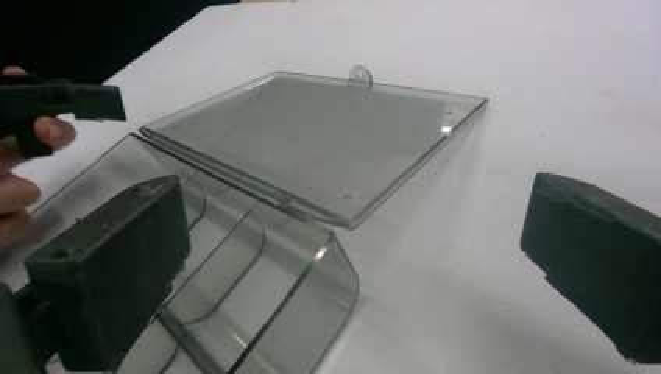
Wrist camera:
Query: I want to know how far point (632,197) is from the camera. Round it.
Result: 5 in or so.
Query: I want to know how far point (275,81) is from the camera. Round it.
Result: 12 in or so.
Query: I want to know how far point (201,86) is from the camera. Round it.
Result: 13 in or so.
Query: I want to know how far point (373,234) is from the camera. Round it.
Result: 6 in or so.
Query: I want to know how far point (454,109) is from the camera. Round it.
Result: 8 in or so.
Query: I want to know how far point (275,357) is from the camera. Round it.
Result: 5 in or so.
